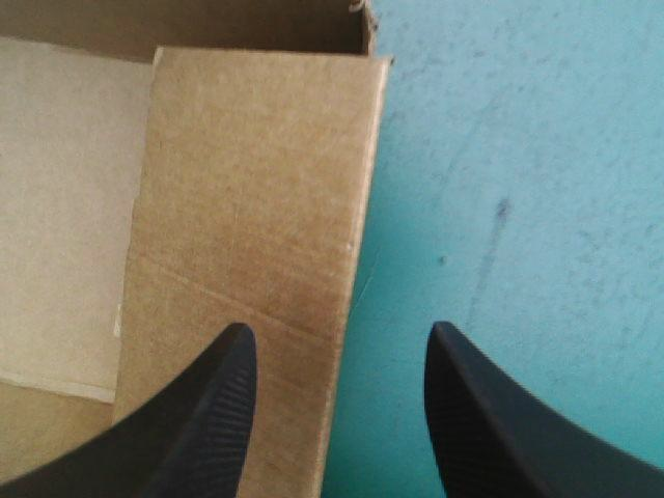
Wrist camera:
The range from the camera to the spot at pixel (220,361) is 10 cm.
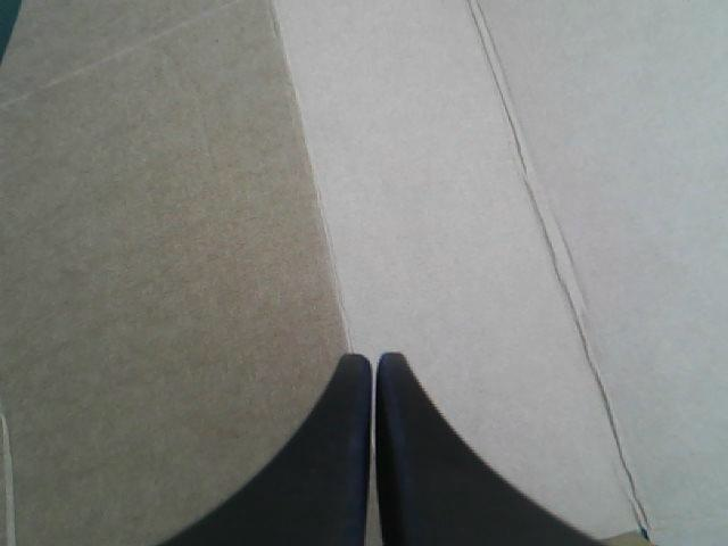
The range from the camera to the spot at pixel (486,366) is 24 cm.
